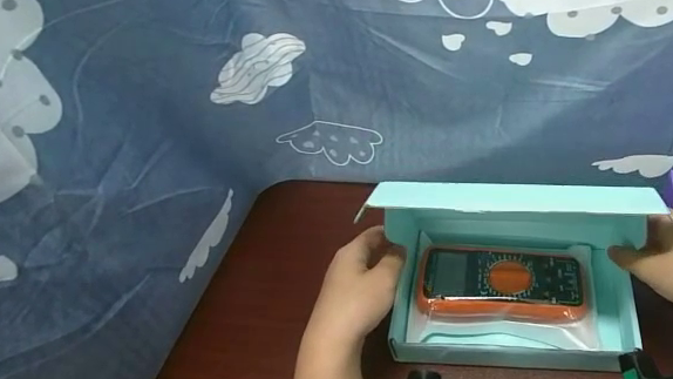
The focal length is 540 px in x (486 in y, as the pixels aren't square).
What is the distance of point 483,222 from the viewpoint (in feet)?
1.936

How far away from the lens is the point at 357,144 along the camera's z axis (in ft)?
2.299

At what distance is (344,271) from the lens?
1.510 feet

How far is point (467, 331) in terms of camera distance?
0.527 m

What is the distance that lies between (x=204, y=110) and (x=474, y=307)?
13.81 inches

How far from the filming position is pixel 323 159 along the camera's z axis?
741 millimetres

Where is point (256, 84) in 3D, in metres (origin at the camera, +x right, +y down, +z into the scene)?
(-0.080, -0.122, 0.599)

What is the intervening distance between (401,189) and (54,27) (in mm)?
277

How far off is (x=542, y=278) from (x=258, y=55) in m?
0.389

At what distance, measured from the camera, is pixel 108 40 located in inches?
18.49

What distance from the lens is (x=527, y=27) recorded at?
462 millimetres

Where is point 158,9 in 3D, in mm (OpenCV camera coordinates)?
(-135, -158, 467)

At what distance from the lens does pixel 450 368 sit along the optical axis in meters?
0.522

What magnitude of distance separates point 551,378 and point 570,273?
0.383ft

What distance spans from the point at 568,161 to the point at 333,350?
0.369m

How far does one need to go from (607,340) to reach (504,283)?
0.385 feet

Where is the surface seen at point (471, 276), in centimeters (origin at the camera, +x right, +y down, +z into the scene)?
(13.7, 10.0, 54.4)

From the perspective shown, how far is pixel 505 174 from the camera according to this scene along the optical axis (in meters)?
0.621
